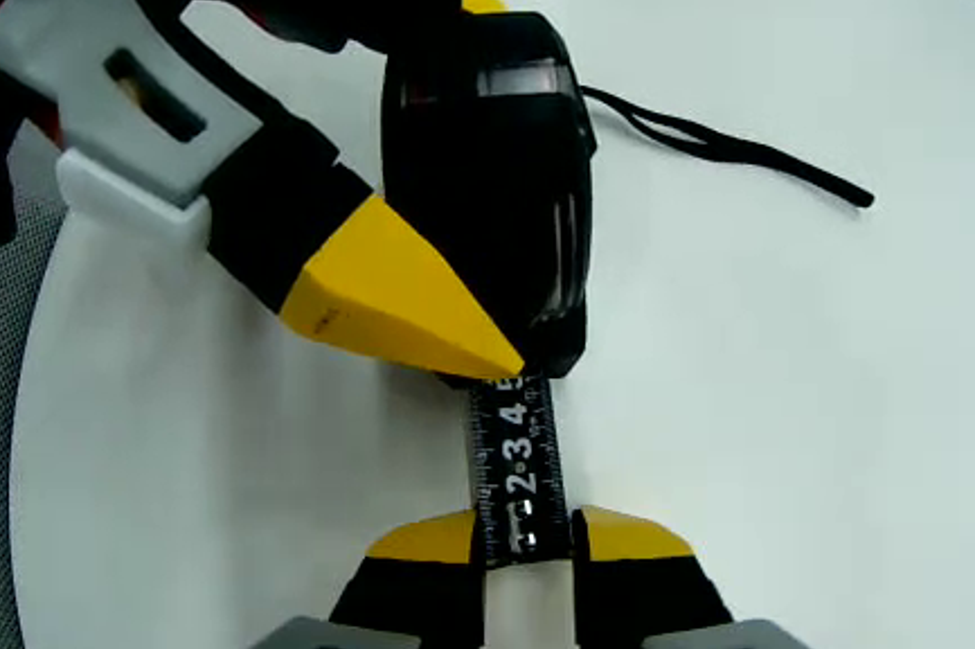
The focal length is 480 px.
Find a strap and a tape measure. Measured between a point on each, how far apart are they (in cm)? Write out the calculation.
Strap: at (699, 140), depth: about 18.8 cm
Tape measure: at (519, 494), depth: about 11.3 cm
Difference in the image plane: about 13.6 cm
Depth difference = 18.8 - 11.3 = 7.5 cm
Straight-line distance = sqrt(difference in the image plane^2 + depth difference^2) = sqrt(13.6^2 + 7.5^2) = 15.5 cm
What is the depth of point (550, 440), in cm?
12.3
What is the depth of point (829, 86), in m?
0.214
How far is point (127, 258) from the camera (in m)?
0.169
